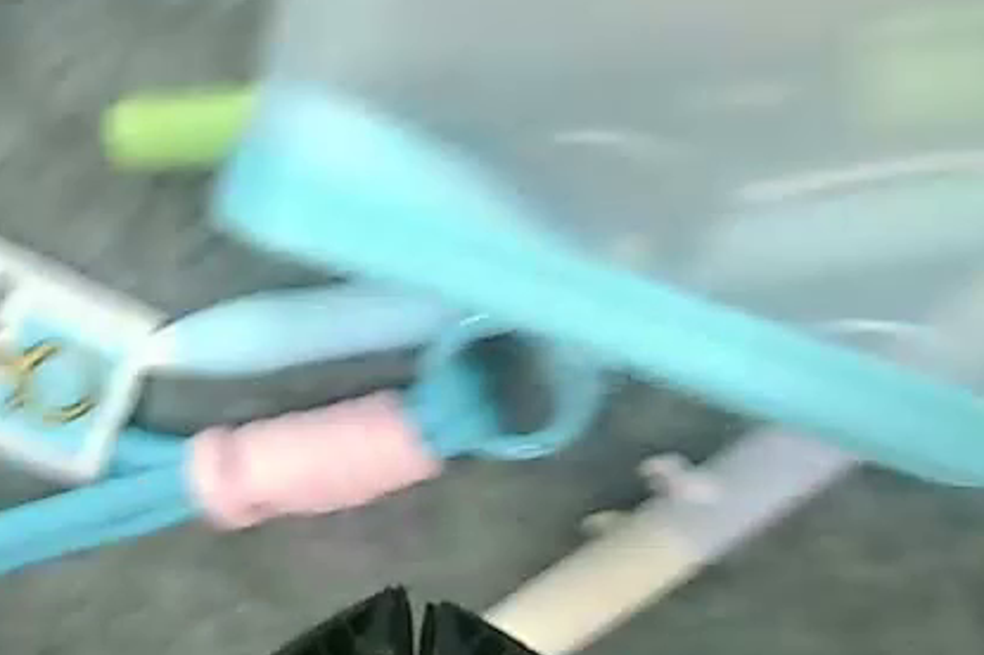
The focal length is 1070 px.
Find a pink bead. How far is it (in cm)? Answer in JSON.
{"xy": [333, 459], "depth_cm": 16.1}
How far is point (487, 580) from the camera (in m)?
0.175
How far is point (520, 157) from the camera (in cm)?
15.6
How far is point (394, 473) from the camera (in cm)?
16.2
